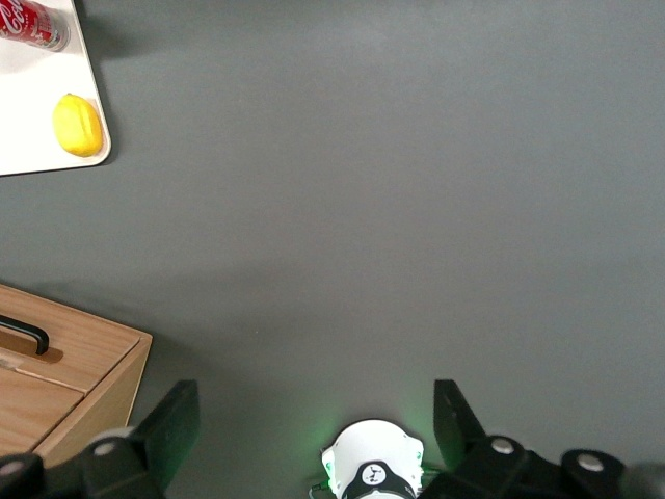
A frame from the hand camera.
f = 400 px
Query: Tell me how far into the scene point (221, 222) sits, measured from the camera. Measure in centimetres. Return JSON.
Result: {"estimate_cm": 62.2}
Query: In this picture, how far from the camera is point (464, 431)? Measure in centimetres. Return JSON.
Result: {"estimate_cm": 10.5}
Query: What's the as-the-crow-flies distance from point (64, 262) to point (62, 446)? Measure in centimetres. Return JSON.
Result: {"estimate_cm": 29.2}
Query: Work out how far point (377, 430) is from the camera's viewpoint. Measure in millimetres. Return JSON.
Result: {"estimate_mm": 711}
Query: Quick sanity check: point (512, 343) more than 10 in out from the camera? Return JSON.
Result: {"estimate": true}
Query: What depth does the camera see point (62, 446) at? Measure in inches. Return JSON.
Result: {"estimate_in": 18.2}
